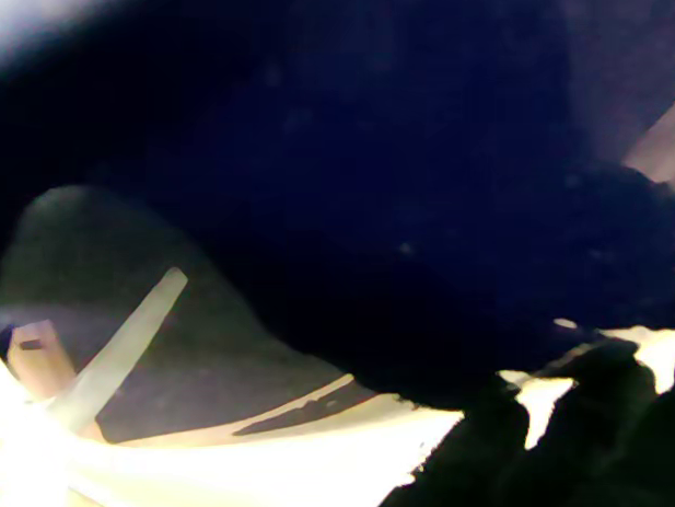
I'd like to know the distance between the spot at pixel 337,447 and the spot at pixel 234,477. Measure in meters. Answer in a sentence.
The distance of the spot at pixel 337,447 from the spot at pixel 234,477 is about 0.14 m.
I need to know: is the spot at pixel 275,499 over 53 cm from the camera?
No.
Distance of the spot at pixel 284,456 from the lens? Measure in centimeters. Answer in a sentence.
The range from the camera to the spot at pixel 284,456 is 34 cm.
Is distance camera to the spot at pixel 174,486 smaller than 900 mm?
Yes.
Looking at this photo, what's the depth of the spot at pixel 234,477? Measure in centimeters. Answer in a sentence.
From the lens, the spot at pixel 234,477 is about 41 cm away.
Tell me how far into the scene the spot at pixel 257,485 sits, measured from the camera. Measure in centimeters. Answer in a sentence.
The camera sees the spot at pixel 257,485 at a depth of 39 cm.
